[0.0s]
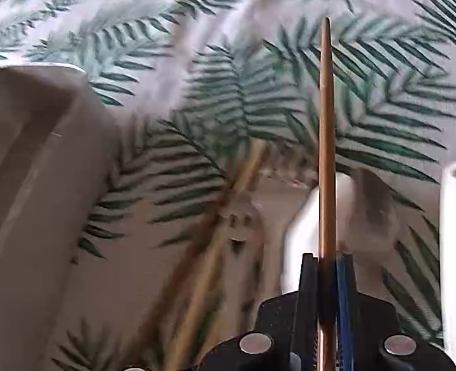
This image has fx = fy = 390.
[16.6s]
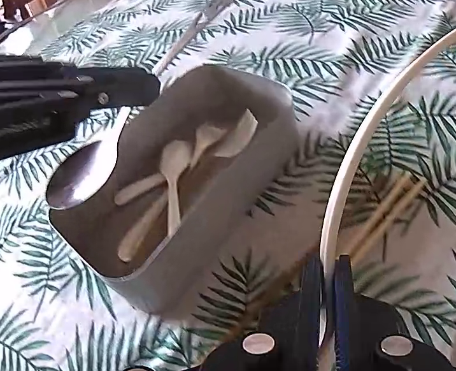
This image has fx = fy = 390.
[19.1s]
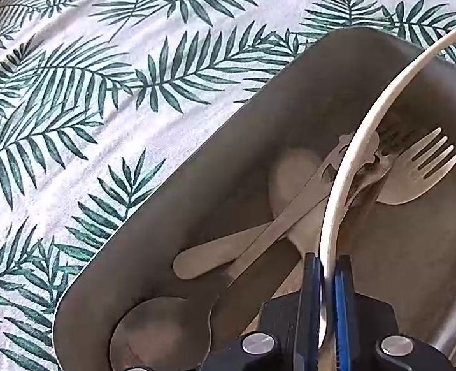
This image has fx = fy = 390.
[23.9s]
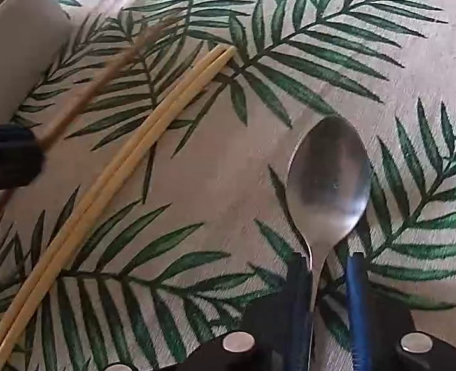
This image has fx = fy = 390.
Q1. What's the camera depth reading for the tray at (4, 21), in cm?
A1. 17.2 centimetres

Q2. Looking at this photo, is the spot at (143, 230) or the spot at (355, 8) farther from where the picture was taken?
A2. the spot at (355, 8)

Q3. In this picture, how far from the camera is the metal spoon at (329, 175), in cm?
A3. 13.3 centimetres

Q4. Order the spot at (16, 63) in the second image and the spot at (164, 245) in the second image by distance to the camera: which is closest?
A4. the spot at (16, 63) in the second image

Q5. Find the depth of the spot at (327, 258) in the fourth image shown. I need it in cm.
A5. 13.0 centimetres

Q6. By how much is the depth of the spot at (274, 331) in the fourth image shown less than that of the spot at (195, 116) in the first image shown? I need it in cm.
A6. 15.7 centimetres

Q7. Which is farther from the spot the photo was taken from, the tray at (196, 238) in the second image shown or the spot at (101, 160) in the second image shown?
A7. the tray at (196, 238) in the second image shown

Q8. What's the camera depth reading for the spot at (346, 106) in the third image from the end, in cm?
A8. 36.3 centimetres

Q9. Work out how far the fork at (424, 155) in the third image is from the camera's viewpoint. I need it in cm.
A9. 17.8 centimetres

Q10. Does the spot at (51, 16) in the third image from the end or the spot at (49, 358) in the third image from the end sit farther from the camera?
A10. the spot at (51, 16) in the third image from the end

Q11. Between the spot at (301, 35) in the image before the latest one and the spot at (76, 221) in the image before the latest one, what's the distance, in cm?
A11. 19.6 centimetres

